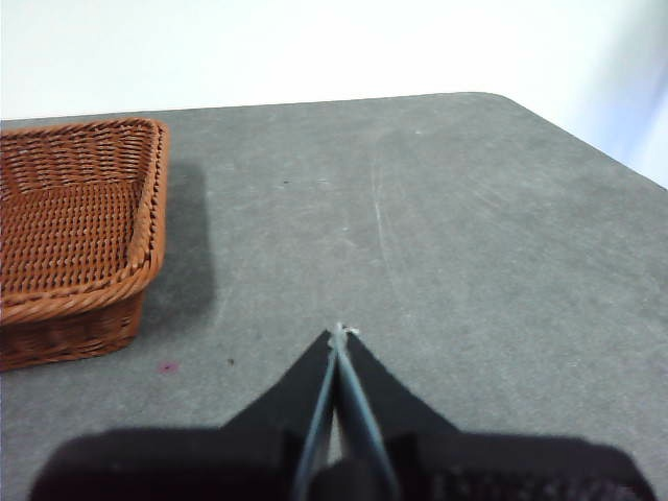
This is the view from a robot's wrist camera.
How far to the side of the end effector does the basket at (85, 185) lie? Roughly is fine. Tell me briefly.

Should be 24 centimeters left.

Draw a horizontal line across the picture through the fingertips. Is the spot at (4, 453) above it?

No.

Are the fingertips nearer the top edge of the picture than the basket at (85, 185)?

No.

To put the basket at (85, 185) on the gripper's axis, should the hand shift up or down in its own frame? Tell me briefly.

The gripper should go down.

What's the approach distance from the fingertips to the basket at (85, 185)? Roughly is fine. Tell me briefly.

Approximately 32 centimeters.

